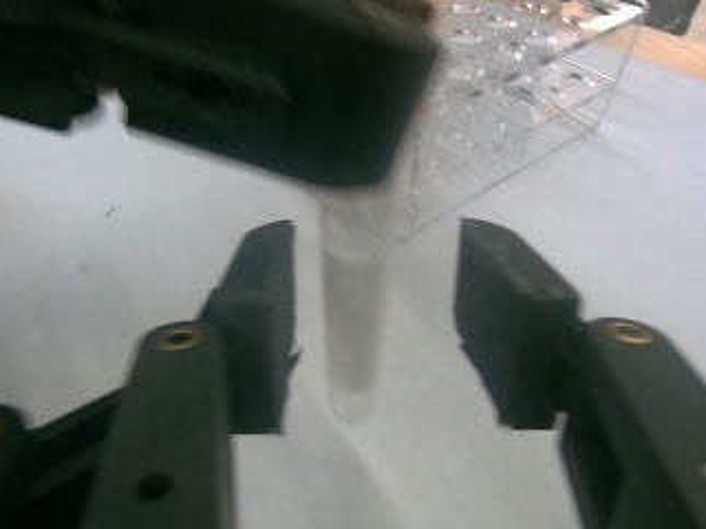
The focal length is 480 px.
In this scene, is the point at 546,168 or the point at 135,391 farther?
the point at 546,168

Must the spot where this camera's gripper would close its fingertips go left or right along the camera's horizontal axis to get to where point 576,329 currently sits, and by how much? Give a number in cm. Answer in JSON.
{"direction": "right", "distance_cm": 2.9}

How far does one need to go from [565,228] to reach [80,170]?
0.916 ft

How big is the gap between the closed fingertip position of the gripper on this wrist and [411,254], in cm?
12.4

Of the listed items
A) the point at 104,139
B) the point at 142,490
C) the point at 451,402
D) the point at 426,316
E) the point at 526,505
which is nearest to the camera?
the point at 142,490

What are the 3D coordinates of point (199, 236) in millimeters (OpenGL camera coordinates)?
(-80, 14, -247)

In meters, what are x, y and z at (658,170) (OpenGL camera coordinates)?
(0.170, 0.052, -0.270)

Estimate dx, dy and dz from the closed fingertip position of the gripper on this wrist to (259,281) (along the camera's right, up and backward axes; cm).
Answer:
(-2.2, 0.4, 2.9)

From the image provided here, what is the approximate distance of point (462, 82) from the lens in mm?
205

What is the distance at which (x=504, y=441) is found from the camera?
0.17 meters

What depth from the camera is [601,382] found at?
66mm

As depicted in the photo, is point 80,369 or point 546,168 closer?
point 80,369

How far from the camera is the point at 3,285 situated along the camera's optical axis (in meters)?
0.23

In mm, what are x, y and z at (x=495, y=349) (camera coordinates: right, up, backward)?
(25, -15, -86)

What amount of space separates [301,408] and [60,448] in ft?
0.41

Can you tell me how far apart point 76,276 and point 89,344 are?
0.04m

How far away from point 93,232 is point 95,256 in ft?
0.06

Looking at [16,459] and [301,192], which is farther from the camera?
[301,192]

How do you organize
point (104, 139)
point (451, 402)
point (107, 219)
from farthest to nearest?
point (104, 139) > point (107, 219) > point (451, 402)

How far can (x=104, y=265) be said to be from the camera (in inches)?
9.28

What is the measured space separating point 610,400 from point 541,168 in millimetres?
235

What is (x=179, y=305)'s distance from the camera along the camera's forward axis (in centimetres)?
21.8

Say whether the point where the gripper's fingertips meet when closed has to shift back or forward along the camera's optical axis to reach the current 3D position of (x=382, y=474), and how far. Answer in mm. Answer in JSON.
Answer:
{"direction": "forward", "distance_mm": 55}

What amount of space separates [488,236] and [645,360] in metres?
0.04

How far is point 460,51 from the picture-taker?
8.83 inches

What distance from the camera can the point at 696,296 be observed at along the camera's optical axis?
21.3 cm

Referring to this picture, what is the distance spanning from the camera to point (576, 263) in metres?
0.23
